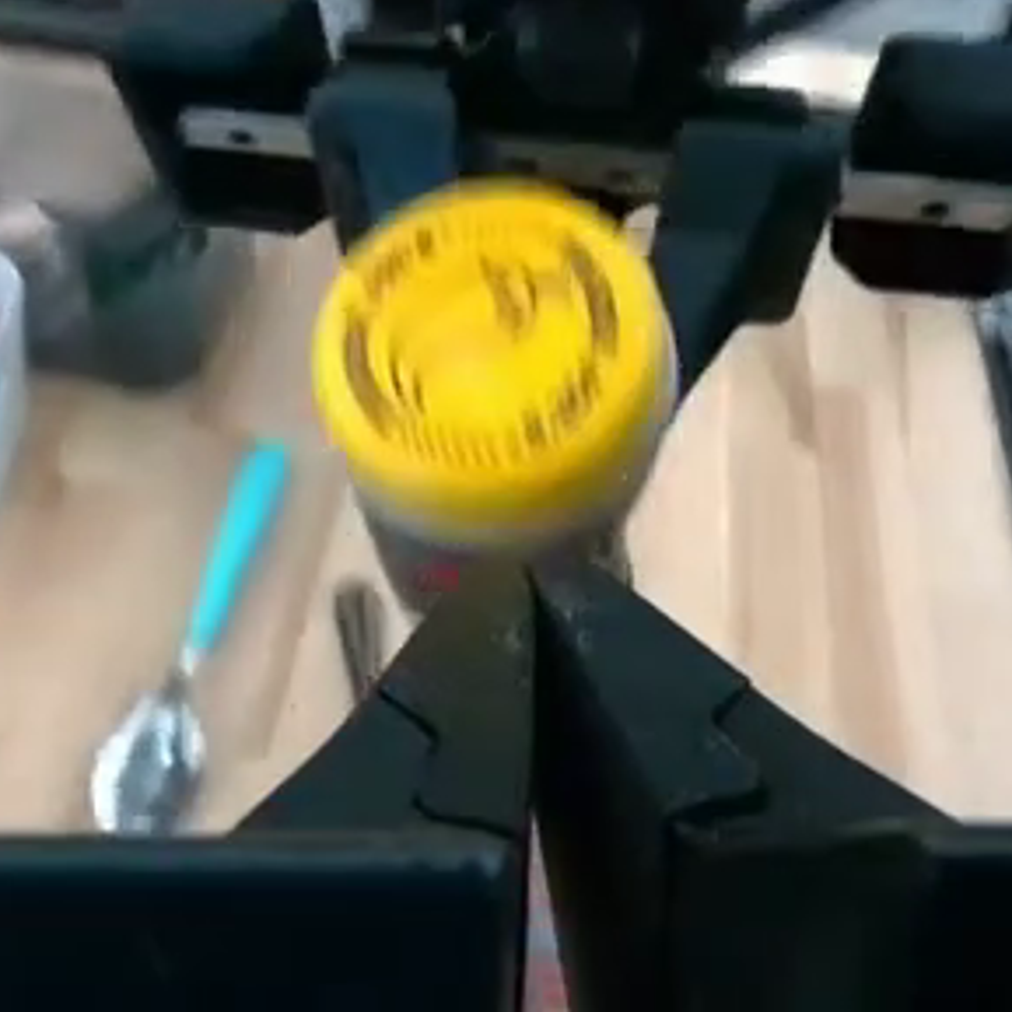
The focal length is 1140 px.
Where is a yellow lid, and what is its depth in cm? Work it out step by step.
Pixel: (491, 348)
Edge pixels: (327, 436), (664, 308)
Span in pixels = √((664 - 327)² + (436 - 308)²) = 360 px
True span ≈ 4.8 cm
Distance from the camera = focal length · true span / span in pixels = 1140 · 4.8 / 360 = 15.2 cm
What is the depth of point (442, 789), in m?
0.062
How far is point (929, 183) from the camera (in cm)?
20.3
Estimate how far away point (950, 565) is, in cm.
52.4
